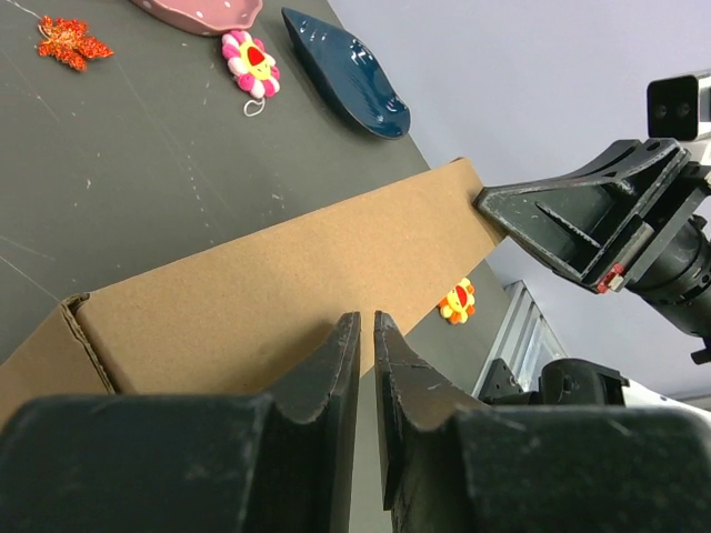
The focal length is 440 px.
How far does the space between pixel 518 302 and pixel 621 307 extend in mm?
164

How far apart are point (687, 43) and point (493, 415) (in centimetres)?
67.9

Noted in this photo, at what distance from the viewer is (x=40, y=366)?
0.114 meters

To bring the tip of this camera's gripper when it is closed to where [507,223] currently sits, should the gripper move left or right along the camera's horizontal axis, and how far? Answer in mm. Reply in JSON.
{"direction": "right", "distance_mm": 89}

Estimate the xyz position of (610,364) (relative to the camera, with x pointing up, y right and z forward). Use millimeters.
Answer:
(-169, 433, 747)

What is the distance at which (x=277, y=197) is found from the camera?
41.4 cm

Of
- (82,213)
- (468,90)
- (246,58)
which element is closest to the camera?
(82,213)

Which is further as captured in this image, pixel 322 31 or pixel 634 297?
pixel 634 297

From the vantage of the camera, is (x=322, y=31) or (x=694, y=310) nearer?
(x=694, y=310)

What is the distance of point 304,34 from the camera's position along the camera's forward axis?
0.508 meters

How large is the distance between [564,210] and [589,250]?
1.16 inches

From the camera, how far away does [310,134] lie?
487 mm

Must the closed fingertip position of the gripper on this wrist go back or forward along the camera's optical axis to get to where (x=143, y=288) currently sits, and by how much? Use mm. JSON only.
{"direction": "back", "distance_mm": 38}

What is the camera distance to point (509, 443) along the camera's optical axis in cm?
3.2

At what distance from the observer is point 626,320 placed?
2.305 ft

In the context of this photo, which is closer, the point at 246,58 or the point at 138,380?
the point at 138,380

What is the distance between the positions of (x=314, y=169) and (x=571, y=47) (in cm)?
39.5

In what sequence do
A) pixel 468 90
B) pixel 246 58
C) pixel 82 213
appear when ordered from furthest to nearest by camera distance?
pixel 468 90, pixel 246 58, pixel 82 213

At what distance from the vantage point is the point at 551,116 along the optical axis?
2.029 ft

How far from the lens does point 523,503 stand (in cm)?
2.9

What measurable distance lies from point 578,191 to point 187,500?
0.286 meters

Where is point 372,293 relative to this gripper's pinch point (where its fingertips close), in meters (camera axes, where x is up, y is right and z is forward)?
(0.009, 0.004, 0.022)

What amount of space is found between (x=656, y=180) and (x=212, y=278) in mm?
262

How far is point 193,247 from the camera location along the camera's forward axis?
0.331m

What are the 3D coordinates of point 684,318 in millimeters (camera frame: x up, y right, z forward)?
(-35, 226, 300)

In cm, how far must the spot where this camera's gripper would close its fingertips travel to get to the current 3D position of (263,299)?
3.5

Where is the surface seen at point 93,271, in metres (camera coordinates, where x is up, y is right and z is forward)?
(-0.002, -0.170, 0.274)
